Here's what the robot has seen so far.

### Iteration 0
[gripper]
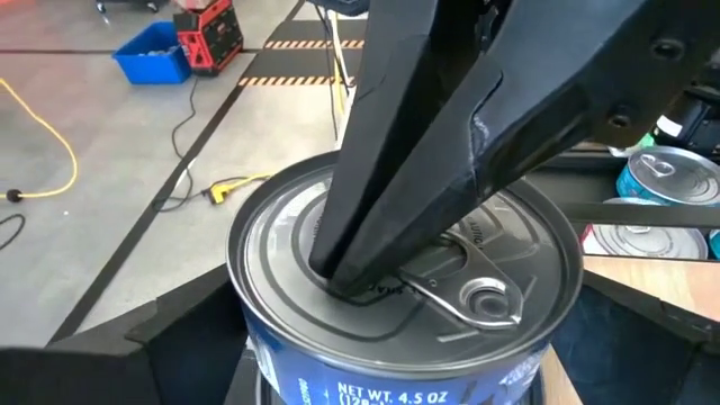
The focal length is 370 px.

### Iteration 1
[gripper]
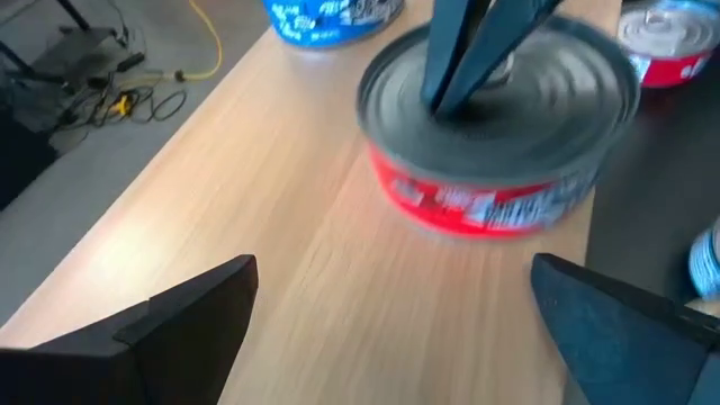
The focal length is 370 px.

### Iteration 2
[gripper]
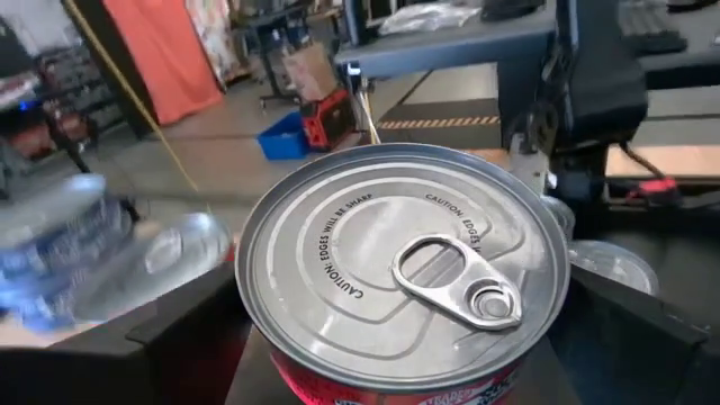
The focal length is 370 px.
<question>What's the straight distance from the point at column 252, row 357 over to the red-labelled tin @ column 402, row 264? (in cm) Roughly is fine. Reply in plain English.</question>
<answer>The actual distance between the point at column 252, row 357 and the red-labelled tin @ column 402, row 264 is close to 31 centimeters.</answer>
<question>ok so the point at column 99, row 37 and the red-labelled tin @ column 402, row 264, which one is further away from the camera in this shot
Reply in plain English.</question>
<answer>Of the point at column 99, row 37 and the red-labelled tin @ column 402, row 264, the one with the larger depth is the point at column 99, row 37.</answer>
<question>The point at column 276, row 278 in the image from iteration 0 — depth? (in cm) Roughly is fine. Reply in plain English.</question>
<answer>The point at column 276, row 278 in the image from iteration 0 lies at roughly 8 centimeters from the camera.</answer>
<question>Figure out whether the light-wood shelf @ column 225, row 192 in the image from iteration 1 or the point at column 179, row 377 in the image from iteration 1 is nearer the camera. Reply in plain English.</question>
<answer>Looking at the point at column 179, row 377 in the image from iteration 1 and the light-wood shelf @ column 225, row 192 in the image from iteration 1, what sits nearer the lens is the point at column 179, row 377 in the image from iteration 1.</answer>
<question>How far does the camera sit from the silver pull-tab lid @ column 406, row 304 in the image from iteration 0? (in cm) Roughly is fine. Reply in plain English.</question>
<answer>The camera sees the silver pull-tab lid @ column 406, row 304 in the image from iteration 0 at a depth of 8 centimeters.</answer>
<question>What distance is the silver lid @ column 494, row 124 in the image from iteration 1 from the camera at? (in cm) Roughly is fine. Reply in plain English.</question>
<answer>The distance between the lens and the silver lid @ column 494, row 124 in the image from iteration 1 is 12 centimeters.</answer>
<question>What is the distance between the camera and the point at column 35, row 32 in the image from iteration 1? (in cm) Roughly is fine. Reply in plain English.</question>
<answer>From the lens, the point at column 35, row 32 in the image from iteration 1 is about 270 centimeters away.</answer>
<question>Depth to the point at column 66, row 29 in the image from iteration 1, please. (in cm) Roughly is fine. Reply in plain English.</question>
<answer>From the lens, the point at column 66, row 29 in the image from iteration 1 is about 264 centimeters away.</answer>
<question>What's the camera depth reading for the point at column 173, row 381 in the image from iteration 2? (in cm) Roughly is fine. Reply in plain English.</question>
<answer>The distance from the camera to the point at column 173, row 381 in the image from iteration 2 is 7 centimeters.</answer>
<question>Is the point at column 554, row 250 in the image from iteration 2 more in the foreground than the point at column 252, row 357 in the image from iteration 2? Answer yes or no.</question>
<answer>yes</answer>
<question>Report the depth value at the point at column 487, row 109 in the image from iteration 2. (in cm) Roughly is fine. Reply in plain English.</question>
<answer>The camera is separated from the point at column 487, row 109 in the image from iteration 2 by 291 centimeters.</answer>
